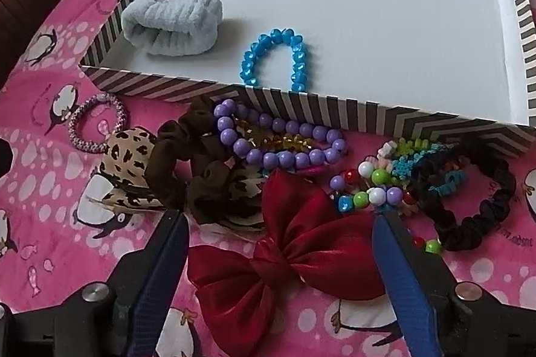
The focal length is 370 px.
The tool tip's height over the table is 7.7 centimetres.
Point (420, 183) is 2.5 centimetres above the table.
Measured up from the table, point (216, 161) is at 2.7 centimetres.
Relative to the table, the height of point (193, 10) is 3.7 centimetres.
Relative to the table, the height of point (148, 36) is 2.2 centimetres.
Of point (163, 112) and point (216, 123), point (216, 123) is higher.
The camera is 20.5 centimetres above the table.
